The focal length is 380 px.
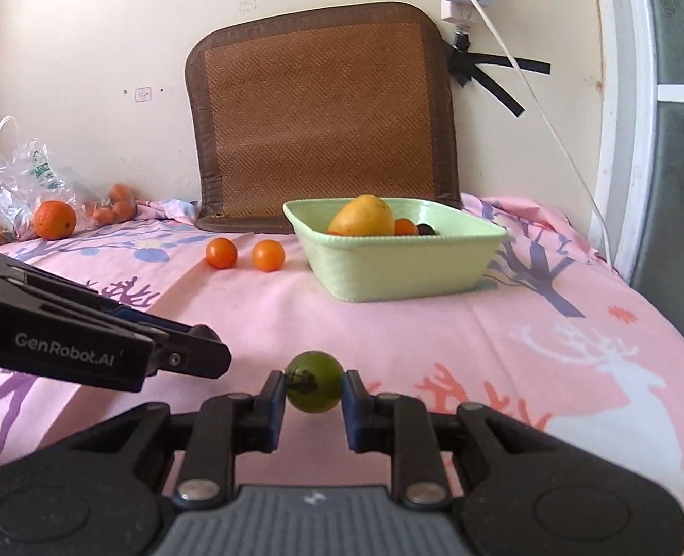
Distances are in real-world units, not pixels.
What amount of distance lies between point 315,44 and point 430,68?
0.165m

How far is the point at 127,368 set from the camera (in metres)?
0.103

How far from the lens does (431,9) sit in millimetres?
452

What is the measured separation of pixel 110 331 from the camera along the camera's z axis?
3.89 inches

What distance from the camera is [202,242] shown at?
1.451 feet

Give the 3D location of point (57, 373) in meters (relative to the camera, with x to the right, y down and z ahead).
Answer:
(-0.080, 0.027, 0.085)

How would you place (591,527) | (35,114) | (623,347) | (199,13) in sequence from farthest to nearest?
(35,114) > (199,13) > (623,347) > (591,527)

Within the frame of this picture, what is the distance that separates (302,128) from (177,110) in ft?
0.714

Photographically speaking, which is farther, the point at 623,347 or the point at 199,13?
the point at 199,13

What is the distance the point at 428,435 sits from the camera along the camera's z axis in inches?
3.03

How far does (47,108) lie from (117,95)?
193 mm

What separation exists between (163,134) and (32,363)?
588 mm

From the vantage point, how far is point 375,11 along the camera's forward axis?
451mm

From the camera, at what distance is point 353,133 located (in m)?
0.516

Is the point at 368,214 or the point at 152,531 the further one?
the point at 368,214

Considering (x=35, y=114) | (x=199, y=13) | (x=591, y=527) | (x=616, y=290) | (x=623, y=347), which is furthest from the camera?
(x=35, y=114)

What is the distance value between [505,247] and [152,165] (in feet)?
1.842

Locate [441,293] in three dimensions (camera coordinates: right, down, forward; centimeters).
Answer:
(8.2, 1.3, 31.0)

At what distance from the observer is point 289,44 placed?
478 mm

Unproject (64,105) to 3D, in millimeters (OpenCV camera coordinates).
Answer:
(-524, -340, 545)

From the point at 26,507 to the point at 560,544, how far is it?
0.082 m

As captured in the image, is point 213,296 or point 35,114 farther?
point 35,114

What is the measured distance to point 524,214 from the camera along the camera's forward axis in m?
0.517
